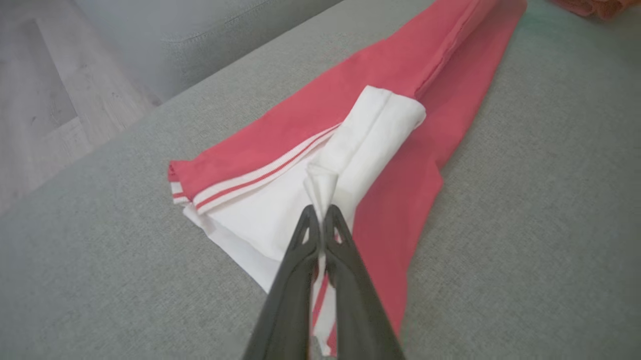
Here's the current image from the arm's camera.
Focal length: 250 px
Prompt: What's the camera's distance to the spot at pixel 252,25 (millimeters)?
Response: 444 millimeters.

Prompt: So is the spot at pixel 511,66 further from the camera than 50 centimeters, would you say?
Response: No.

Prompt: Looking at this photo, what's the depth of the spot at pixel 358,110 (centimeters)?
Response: 15.0 centimeters.

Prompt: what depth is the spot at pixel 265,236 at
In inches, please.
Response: 5.5 inches.

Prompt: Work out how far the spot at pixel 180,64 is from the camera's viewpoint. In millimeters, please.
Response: 420 millimeters.

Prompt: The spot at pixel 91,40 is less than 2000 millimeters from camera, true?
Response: Yes.

